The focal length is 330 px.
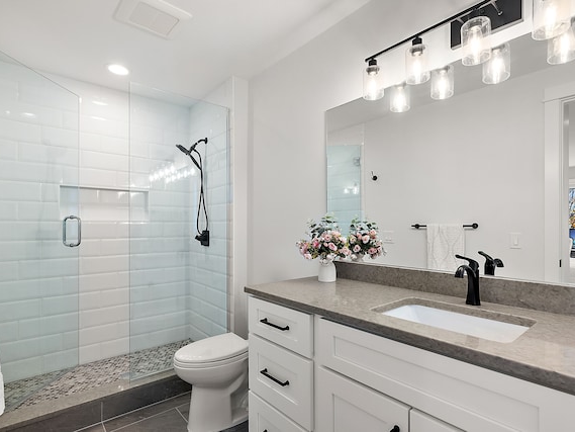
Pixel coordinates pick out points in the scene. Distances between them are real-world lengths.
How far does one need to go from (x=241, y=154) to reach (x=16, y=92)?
1.53 m

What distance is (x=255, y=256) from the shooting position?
268 cm

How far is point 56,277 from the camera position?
2527 mm

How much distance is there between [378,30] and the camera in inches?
68.5

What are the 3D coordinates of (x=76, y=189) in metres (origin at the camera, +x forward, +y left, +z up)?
(2.69, 1.68, 0.21)

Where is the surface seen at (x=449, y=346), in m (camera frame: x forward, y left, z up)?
(0.86, -0.43, -0.35)

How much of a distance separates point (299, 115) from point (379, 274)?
4.00ft

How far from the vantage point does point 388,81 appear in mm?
1701

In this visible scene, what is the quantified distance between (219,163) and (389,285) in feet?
5.82

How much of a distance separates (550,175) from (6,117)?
304cm

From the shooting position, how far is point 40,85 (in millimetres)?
2393

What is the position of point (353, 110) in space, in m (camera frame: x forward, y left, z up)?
(1.90, -0.38, 0.61)

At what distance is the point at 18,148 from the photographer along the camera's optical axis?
7.56 feet

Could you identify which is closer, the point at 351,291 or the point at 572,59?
the point at 572,59

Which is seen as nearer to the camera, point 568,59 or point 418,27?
point 568,59

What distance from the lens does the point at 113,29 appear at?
2131mm

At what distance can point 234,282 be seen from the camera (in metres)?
2.72

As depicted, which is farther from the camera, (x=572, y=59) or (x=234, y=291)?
(x=234, y=291)

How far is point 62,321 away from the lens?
259cm

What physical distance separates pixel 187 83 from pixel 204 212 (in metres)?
1.16

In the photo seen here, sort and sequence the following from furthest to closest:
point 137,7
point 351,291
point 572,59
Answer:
1. point 137,7
2. point 351,291
3. point 572,59

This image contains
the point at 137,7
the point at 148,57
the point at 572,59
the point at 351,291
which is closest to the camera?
the point at 572,59

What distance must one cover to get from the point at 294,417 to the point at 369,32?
6.39 ft
